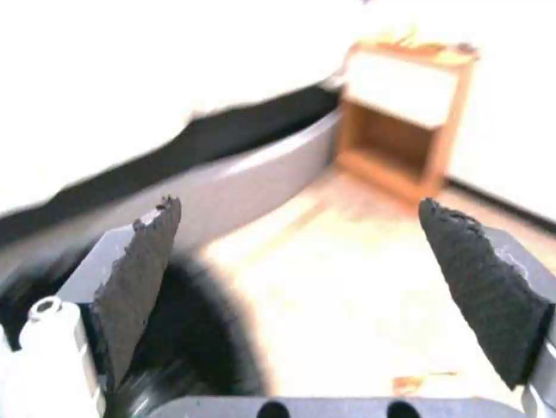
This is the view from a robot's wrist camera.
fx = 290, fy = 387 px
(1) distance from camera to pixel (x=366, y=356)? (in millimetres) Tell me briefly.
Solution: Measured from the camera, pixel (x=366, y=356) is 696 millimetres away.
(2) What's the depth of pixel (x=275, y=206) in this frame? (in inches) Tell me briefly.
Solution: The camera sees pixel (x=275, y=206) at a depth of 42.8 inches.
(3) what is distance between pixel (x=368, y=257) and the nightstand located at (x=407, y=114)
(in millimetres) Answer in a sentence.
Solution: Pixel (x=368, y=257) and the nightstand located at (x=407, y=114) sit about 418 millimetres from each other.
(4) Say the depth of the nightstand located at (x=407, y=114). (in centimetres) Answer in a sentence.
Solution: From the lens, the nightstand located at (x=407, y=114) is about 103.2 centimetres away.
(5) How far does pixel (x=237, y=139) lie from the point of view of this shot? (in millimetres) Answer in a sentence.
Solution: From the viewpoint of this photo, pixel (x=237, y=139) is 924 millimetres away.
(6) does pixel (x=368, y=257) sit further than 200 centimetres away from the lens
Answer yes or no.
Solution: No.
